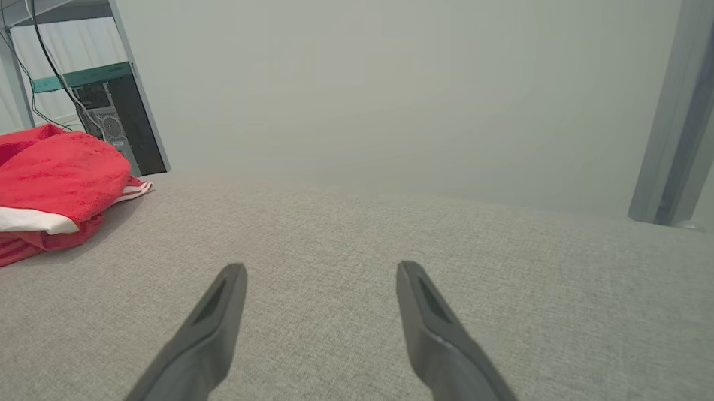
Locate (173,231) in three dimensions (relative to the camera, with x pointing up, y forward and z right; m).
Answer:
(-0.026, 0.295, -0.154)

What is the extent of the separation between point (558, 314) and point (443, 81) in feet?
1.465

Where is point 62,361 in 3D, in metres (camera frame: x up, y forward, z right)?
(-0.082, 0.165, -0.151)

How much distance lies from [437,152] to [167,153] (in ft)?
2.233

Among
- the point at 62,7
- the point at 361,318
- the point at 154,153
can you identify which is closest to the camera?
the point at 361,318

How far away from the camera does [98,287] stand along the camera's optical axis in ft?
0.735

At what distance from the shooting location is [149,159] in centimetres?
152.0

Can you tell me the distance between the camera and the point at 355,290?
199 mm

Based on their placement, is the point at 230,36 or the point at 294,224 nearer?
the point at 294,224

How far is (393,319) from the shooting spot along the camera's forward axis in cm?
17.7

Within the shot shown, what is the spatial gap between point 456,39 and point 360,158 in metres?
0.232

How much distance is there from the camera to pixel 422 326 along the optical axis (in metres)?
0.081

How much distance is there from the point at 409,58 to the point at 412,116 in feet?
0.269

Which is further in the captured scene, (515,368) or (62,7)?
(62,7)

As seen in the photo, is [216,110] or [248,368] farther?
[216,110]

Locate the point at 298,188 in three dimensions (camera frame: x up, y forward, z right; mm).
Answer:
(13, 394, -64)

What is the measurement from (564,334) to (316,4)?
0.588 meters

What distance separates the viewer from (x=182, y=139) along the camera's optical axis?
87.2cm

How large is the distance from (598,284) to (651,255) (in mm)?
56

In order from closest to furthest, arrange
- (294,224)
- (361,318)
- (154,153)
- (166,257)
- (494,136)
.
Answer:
1. (361,318)
2. (166,257)
3. (294,224)
4. (494,136)
5. (154,153)

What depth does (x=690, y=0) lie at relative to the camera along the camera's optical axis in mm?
426

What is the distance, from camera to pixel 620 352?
0.152 metres

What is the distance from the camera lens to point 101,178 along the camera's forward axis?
1.059 ft
